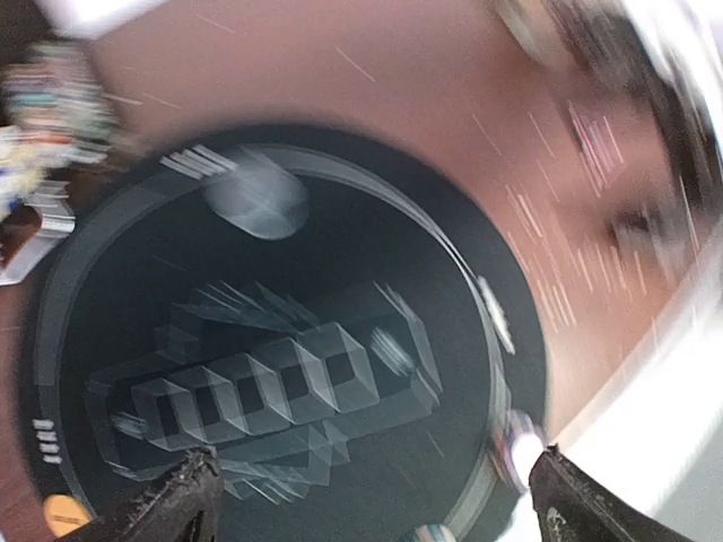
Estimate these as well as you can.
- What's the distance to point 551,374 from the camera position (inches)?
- 11.6 inches
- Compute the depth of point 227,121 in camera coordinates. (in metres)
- 0.306 metres
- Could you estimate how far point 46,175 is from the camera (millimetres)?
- 252 millimetres
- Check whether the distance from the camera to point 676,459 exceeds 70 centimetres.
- No
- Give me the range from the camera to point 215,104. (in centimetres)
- 31.1 centimetres
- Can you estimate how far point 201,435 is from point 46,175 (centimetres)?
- 27.3 centimetres
